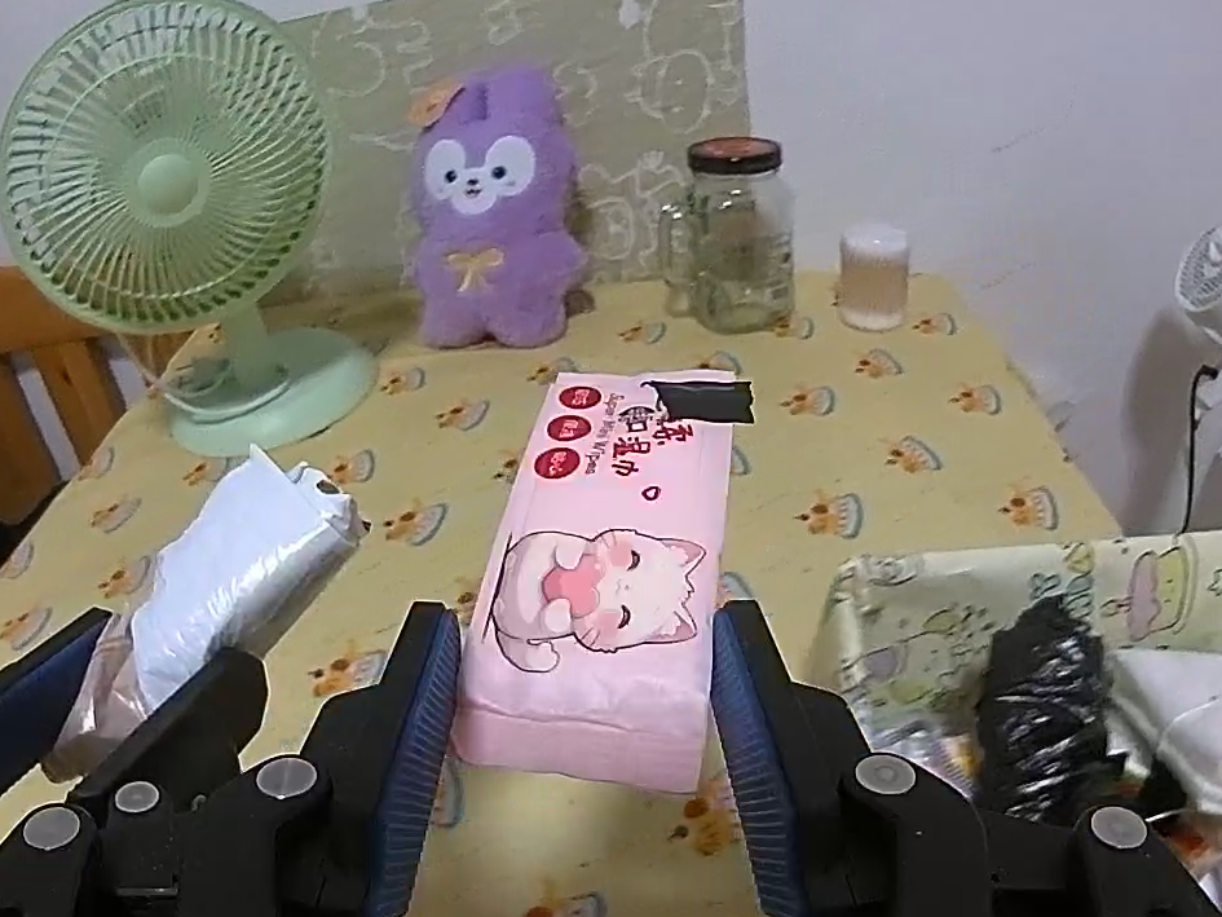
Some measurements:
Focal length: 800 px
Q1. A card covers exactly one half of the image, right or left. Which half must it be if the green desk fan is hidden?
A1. left

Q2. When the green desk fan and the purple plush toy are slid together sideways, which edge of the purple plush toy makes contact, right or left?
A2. left

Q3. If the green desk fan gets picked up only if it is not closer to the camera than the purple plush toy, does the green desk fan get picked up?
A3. no

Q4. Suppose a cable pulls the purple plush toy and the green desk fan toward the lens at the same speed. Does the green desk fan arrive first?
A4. yes

